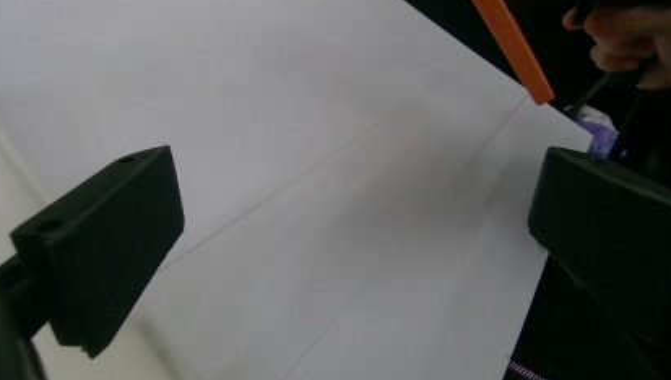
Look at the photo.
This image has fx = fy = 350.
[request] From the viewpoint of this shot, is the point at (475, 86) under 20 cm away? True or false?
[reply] False
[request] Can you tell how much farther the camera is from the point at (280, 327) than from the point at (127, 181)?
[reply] 13.8 cm
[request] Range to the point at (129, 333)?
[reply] 17.8 cm
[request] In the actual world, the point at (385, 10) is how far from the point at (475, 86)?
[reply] 17.6 cm
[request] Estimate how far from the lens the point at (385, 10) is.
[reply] 52.0 cm
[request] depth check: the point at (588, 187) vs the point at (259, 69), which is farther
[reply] The point at (259, 69)
